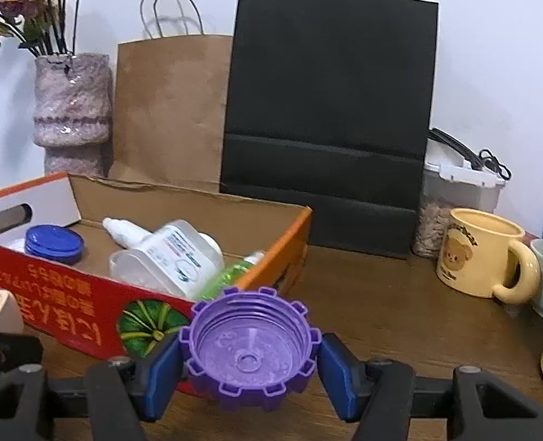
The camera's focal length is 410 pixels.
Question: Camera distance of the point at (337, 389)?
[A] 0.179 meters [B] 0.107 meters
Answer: B

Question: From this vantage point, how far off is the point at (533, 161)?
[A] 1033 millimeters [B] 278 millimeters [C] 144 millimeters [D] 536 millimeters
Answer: D

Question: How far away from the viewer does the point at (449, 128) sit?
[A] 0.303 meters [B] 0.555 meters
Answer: B

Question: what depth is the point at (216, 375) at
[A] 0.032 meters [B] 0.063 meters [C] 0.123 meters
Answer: C

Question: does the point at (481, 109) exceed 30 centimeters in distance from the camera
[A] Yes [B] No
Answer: A

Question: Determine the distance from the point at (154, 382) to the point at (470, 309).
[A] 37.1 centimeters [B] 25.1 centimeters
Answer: A

